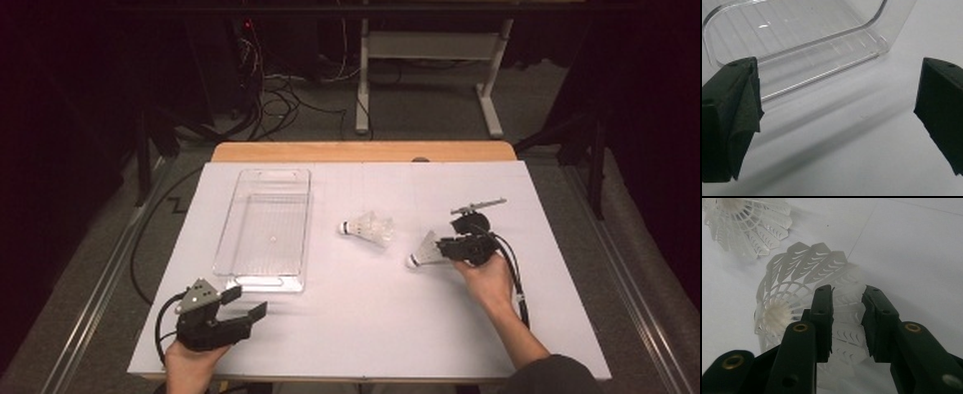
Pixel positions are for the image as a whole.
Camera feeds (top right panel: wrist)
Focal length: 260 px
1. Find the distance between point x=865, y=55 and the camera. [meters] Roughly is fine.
0.18
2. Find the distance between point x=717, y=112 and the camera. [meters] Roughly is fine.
0.07
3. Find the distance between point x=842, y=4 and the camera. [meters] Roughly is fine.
0.21
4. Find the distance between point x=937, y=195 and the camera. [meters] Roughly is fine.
0.14
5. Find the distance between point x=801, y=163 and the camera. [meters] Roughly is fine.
0.13
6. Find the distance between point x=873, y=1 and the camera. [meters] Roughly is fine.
0.22
